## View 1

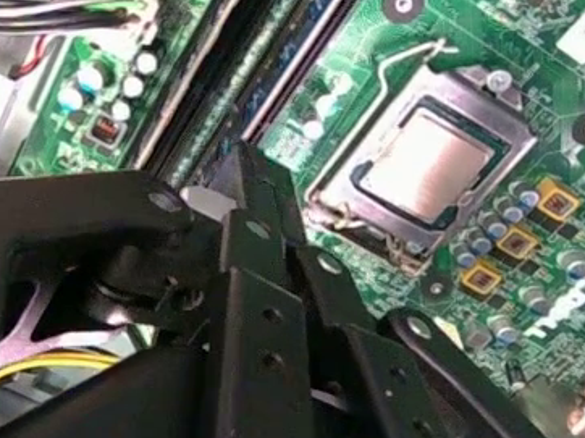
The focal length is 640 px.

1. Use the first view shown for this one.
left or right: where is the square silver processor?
Right.
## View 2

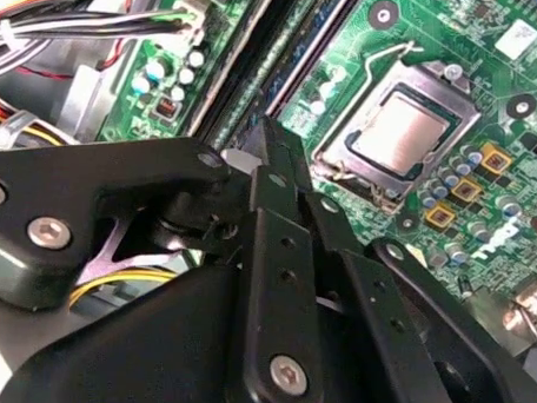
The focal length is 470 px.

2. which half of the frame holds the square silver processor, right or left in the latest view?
Right.
